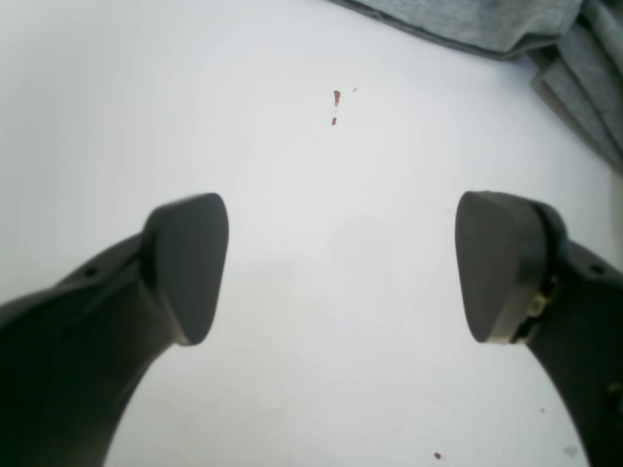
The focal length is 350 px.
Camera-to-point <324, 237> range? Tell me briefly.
185 mm from the camera.
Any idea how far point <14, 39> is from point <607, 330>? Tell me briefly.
Looks like 383 mm.
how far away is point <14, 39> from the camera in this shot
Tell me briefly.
280 mm.
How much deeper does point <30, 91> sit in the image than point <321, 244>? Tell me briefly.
Roughly 75 mm farther from the camera.
